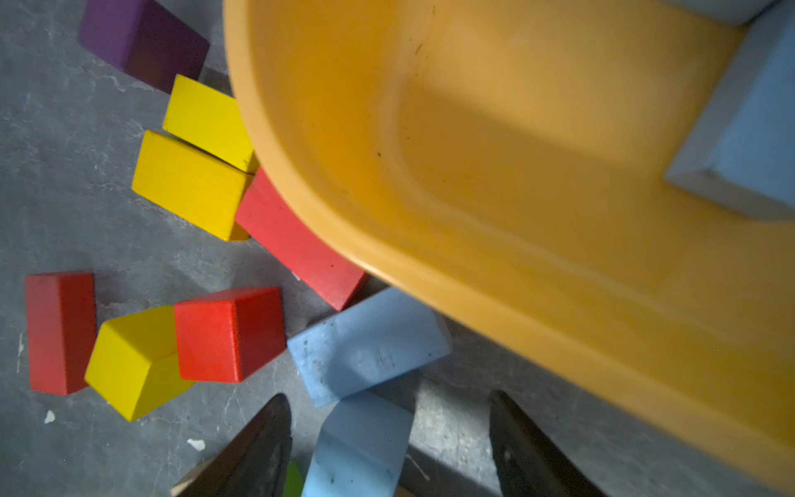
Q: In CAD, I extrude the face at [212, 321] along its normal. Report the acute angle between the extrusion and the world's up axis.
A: 1°.
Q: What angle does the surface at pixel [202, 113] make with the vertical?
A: 89°.
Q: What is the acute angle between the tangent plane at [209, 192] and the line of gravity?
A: 89°.
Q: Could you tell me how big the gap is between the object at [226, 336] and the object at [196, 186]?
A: 20 mm.
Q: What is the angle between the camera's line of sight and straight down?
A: 13°.
